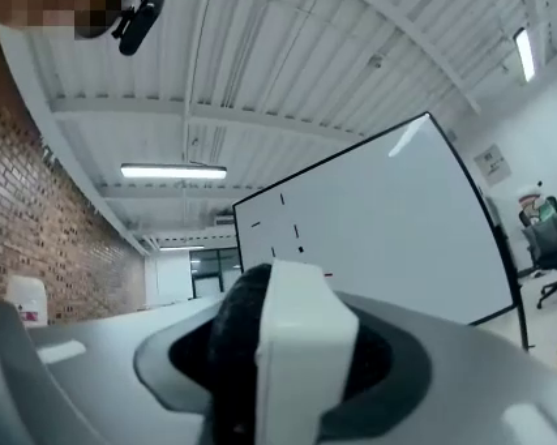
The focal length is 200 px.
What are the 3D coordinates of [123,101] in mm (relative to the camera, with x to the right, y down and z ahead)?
(-1476, -1082, 1348)

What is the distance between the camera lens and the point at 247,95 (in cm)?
173.8

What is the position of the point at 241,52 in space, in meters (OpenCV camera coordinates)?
(-0.322, -1.417, 1.284)

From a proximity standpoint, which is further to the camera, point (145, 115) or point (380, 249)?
point (145, 115)

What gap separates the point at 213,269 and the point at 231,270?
0.426m

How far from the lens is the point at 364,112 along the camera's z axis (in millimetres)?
2271

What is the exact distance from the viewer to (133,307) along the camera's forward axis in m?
3.606

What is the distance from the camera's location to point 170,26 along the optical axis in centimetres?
93.2

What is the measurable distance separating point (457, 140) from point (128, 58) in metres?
4.902

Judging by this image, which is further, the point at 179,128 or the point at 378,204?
the point at 179,128

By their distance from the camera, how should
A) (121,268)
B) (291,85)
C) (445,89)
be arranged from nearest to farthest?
1. (291,85)
2. (445,89)
3. (121,268)

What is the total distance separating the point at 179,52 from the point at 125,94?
0.695 meters

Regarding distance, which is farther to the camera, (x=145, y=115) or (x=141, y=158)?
(x=141, y=158)

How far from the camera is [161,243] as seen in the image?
4.222 metres

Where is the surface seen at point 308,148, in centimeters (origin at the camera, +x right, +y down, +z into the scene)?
(45.6, -112.0, 280.9)

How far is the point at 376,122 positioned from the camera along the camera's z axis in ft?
8.191

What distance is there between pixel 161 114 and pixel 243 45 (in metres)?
0.968

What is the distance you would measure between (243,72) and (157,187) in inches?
93.84

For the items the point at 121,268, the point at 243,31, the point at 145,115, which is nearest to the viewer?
the point at 243,31

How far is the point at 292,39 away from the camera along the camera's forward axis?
1233 millimetres

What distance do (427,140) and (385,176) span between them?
0.844ft

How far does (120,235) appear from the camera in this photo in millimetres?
3293

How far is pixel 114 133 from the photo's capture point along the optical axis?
1.722m
